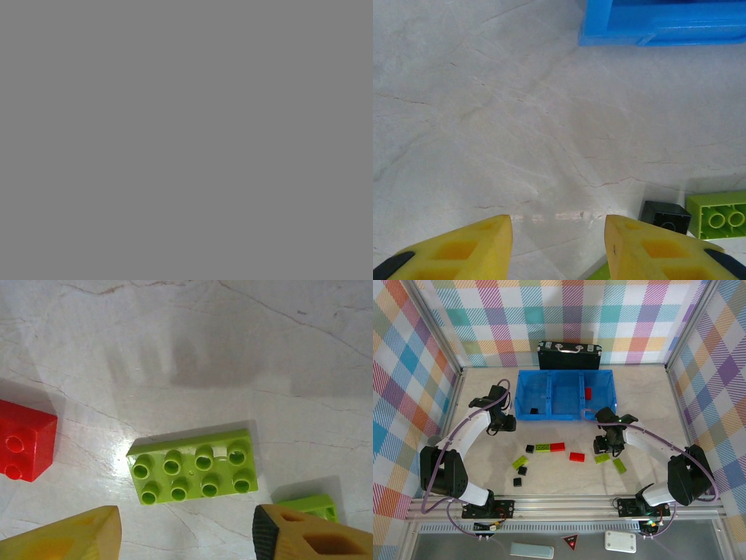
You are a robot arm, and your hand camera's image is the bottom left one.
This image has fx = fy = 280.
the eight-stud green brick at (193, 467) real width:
0.032 m
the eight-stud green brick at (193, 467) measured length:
0.061 m
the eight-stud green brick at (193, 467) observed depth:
0.143 m
